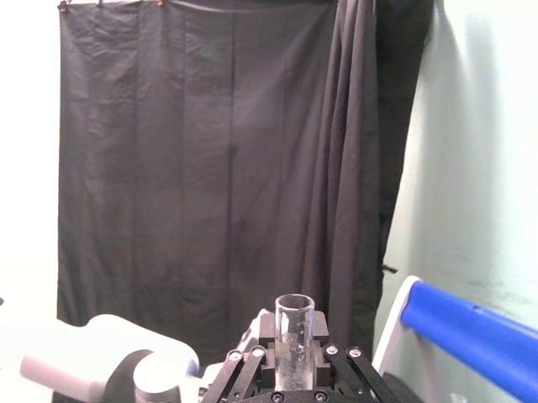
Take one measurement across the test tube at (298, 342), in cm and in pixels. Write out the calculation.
Physical size ≈ 1.7 cm
Opposite edges: (275, 342), (313, 342)
Apparent size = 313 - 275 = 38 px
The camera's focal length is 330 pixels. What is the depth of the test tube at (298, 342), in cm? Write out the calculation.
Distance = focal length · physical size / apparent size = 330 · 1.7 / 38 = 14.8 cm
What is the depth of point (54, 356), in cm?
39.5
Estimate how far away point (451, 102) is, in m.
1.06
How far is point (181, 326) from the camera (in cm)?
127.6
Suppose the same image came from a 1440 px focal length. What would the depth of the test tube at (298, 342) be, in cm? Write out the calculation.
Distance = focal length · physical size / apparent size = 1440 · 1.7 / 38 = 64.4 cm
